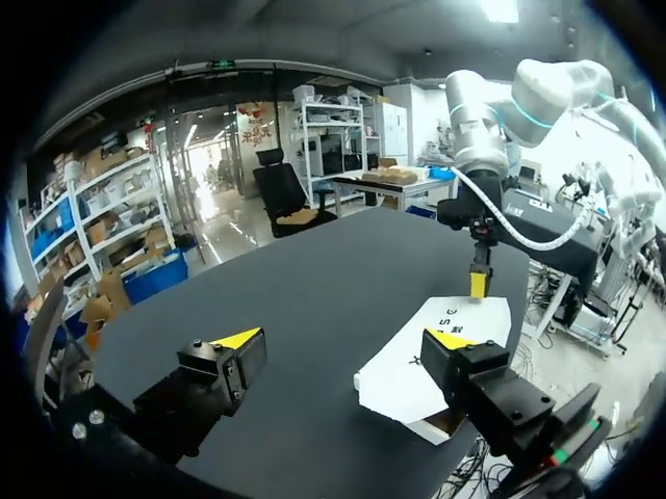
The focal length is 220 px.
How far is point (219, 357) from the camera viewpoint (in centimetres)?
6.6

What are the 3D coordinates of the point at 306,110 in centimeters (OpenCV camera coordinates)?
(-50.7, -206.6, 256.1)

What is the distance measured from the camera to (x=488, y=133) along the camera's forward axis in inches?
9.34

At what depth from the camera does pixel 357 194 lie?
146.19 inches

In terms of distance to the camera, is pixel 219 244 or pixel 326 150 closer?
pixel 219 244

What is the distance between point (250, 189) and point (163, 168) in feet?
5.053

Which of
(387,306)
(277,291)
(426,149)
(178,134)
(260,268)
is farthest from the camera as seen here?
(426,149)

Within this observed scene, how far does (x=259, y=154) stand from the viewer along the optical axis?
1.793 metres

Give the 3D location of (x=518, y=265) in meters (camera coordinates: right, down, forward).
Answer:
(0.517, 0.025, 0.490)

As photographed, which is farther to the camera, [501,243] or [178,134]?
[178,134]

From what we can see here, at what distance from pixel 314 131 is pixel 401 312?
3.249 meters

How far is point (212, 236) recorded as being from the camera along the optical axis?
288.9 centimetres

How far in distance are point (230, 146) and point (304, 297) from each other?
3371mm

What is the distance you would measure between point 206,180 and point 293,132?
5.179 ft

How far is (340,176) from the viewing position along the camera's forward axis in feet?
6.195

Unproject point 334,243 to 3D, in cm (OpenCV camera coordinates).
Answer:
(-2.4, -4.0, 66.5)

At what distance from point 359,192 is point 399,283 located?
3.447m

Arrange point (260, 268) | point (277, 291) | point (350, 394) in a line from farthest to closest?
point (260, 268), point (277, 291), point (350, 394)

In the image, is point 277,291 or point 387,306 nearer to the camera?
point 387,306

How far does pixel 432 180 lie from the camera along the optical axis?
5.718 ft

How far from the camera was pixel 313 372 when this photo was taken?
0.290 metres

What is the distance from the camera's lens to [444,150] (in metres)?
4.075

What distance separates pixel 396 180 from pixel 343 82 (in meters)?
3.734
